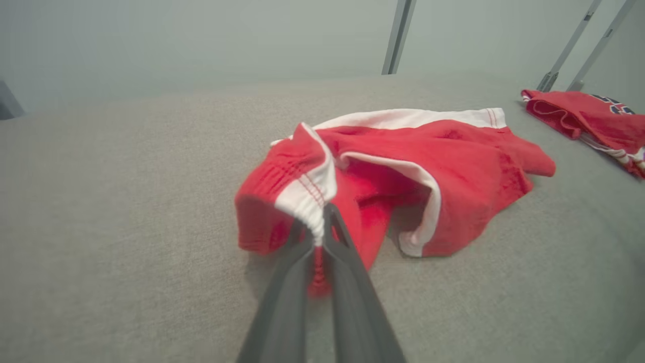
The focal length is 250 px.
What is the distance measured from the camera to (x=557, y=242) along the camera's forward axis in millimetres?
209

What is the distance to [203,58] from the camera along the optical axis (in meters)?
0.61

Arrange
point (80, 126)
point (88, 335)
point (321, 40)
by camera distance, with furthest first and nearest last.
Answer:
point (321, 40) → point (80, 126) → point (88, 335)

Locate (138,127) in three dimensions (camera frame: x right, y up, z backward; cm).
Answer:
(-20.4, 7.3, -26.8)

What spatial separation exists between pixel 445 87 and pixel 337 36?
16.20 inches

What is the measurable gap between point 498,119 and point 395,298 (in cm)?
27.8

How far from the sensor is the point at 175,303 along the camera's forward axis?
5.65 inches

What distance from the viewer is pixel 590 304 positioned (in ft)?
0.60

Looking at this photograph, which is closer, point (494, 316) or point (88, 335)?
point (88, 335)

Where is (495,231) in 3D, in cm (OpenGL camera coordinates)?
(14.7, -3.2, -20.7)

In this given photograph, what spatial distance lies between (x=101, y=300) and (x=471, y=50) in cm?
117.1

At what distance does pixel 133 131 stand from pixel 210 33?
17.69 inches

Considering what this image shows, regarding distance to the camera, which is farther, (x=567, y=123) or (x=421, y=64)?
(x=421, y=64)

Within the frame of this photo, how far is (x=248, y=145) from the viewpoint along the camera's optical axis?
9.86 inches

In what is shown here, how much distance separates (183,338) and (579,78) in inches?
65.93

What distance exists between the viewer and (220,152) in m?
0.24

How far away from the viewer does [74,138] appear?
0.817 ft

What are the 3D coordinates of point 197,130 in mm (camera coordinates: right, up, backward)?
(-137, 69, -269)

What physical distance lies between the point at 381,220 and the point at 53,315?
8.35 inches

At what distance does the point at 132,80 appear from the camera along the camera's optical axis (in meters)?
0.58

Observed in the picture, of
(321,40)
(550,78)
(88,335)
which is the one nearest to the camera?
(88,335)

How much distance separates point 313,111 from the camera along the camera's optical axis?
12.52 inches

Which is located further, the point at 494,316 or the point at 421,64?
the point at 421,64
